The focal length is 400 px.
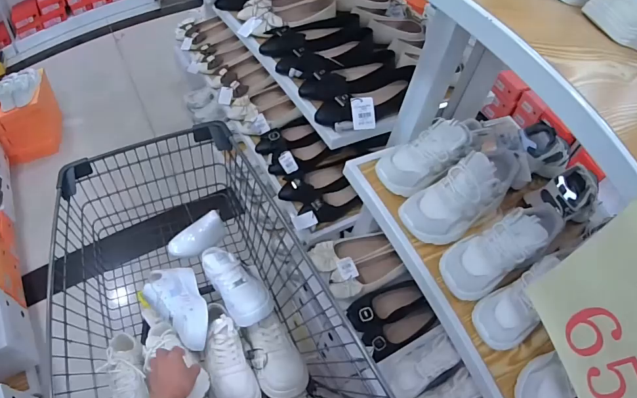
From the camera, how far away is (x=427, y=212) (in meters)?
0.612

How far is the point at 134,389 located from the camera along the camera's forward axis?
1.968 ft

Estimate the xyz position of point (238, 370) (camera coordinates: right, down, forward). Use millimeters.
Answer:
(-143, 309, 672)

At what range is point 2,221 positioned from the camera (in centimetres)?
121.9

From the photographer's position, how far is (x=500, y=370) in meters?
0.532

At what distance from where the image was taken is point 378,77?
2.668ft

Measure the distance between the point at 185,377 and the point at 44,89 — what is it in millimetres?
1634

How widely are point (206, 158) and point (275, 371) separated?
47.5 centimetres

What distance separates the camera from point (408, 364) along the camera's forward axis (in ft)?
2.569

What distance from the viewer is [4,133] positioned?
1.373 meters

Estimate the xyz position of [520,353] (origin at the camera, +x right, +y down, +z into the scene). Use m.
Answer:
(0.334, 0.232, 0.558)

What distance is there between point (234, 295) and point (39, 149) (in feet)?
4.815

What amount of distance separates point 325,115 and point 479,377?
20.70 inches

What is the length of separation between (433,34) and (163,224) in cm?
130.1

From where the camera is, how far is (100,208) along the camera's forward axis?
820 millimetres

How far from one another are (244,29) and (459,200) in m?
0.649

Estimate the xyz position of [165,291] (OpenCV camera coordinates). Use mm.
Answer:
(-307, 180, 754)

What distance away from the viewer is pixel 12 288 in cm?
107.2
